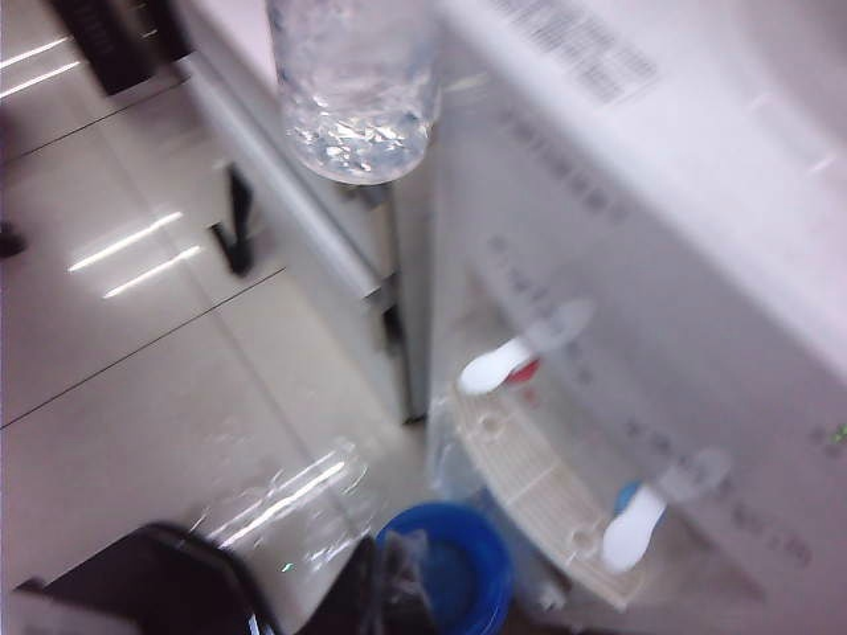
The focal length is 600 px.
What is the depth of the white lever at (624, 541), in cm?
31.0
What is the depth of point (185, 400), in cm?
115.4
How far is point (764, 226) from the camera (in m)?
0.18
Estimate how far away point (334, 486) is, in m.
1.09
